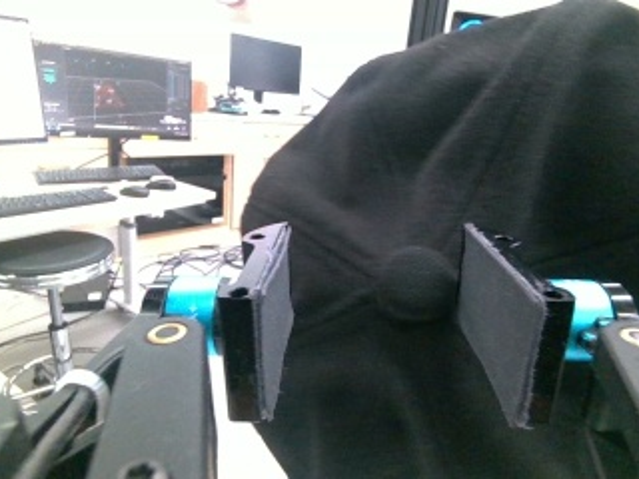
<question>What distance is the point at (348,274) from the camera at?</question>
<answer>approx. 6.3 in</answer>
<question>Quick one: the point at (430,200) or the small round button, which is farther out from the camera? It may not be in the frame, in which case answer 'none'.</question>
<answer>the point at (430,200)</answer>
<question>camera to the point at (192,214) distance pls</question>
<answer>approx. 111.4 in</answer>
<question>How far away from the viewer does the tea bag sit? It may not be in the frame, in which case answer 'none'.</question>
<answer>none</answer>
